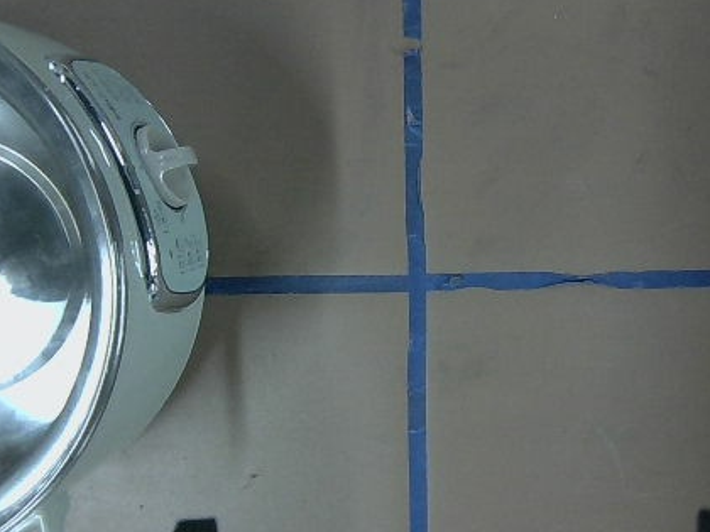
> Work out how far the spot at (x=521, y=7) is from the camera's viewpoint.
16.4 inches
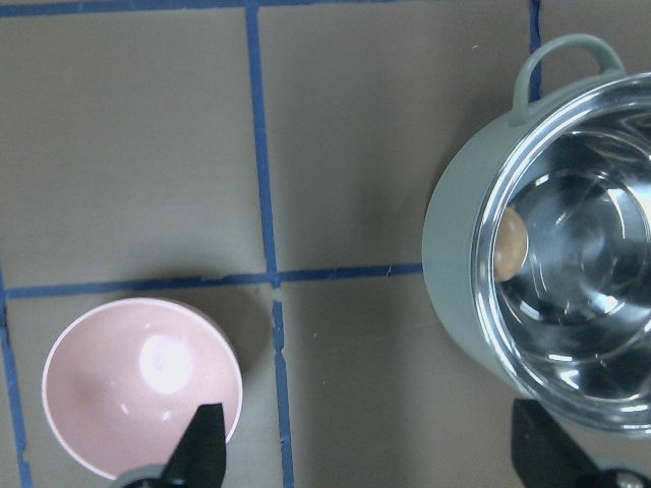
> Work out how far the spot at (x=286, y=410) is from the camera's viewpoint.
17.1 inches
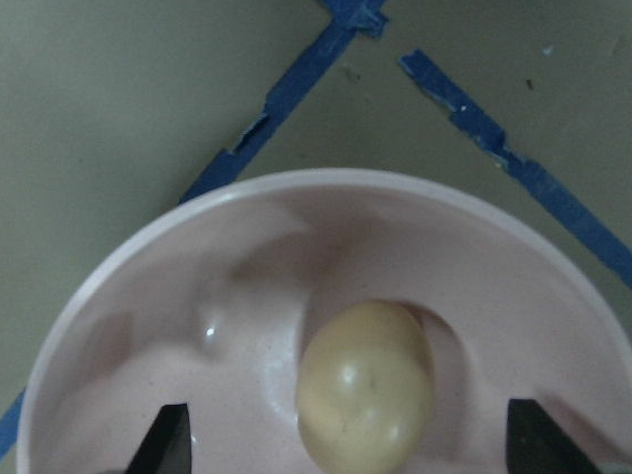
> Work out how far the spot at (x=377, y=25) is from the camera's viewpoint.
6.7 inches
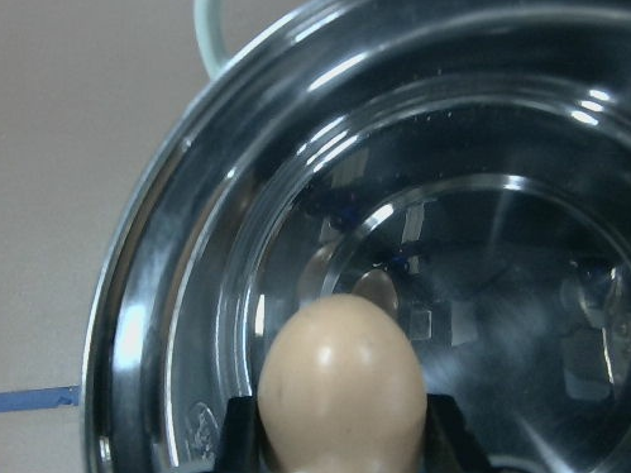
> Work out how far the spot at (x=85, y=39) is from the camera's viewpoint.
11.3 inches
